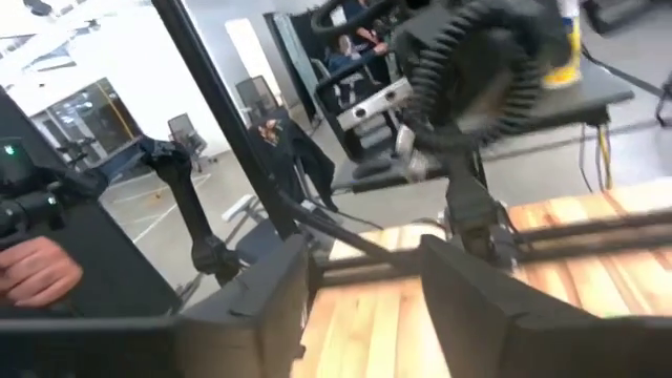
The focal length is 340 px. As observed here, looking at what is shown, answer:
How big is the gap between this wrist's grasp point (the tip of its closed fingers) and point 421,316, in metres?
0.571

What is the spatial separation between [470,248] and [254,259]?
150.0 centimetres

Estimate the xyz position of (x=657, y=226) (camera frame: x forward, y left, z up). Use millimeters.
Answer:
(578, -559, -61)

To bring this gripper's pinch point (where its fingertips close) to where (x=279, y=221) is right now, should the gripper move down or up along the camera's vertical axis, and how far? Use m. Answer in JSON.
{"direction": "down", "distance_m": 0.044}

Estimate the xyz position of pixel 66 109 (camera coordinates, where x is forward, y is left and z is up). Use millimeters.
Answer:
(4545, 3592, 1097)

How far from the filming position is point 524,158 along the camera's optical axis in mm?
2488

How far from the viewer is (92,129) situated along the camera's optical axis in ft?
15.534

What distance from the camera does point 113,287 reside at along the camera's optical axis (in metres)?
2.149

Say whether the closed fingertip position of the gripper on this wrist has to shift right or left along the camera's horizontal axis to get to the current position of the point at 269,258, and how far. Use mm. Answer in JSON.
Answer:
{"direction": "left", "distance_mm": 26}

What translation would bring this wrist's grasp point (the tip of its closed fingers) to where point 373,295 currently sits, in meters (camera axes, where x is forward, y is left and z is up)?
(0.600, -0.074, -0.200)

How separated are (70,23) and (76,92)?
88.9 cm

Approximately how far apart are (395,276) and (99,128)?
5.435 m

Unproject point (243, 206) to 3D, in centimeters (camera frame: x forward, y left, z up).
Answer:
(217.2, 57.1, -9.9)

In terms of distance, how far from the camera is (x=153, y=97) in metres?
5.084

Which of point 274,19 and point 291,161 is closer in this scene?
point 291,161

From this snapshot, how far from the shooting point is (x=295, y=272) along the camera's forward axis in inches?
3.22

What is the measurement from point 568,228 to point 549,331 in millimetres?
718

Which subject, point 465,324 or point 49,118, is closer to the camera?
point 465,324

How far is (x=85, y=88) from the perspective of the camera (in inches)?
184.25

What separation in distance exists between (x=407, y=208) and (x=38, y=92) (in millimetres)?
5004

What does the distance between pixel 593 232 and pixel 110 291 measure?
2475mm

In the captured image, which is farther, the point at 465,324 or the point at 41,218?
the point at 41,218

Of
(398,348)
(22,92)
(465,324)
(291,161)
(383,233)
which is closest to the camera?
(465,324)

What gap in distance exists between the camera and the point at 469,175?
61.3cm

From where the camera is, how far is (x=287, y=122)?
178.8 centimetres

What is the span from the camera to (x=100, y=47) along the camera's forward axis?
473.2 cm

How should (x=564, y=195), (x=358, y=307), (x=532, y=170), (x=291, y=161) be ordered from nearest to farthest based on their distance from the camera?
(x=358, y=307) → (x=291, y=161) → (x=564, y=195) → (x=532, y=170)
